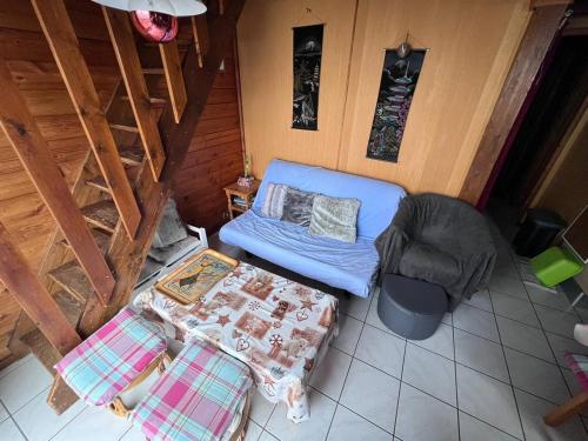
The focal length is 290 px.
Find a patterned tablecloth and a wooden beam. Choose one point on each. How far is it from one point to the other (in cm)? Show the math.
Patterned tablecloth: pixel (259, 329), depth ≈ 177.7 cm
Wooden beam: pixel (512, 97), depth ≈ 221.2 cm
Gap in the image plane ≈ 244.1 cm
Depth gap = 221.2 - 177.7 = 43.5 cm
Distance = √(gap in the image plane² + depth gap²) = √(244.1² + 43.5²) = 247.9 cm
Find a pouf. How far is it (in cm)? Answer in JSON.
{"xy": [411, 306], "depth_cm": 212.1}
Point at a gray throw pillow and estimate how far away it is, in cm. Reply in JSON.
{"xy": [335, 218], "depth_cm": 280.0}
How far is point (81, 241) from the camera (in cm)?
158.1
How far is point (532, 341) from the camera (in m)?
2.285
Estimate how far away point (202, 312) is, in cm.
186.1
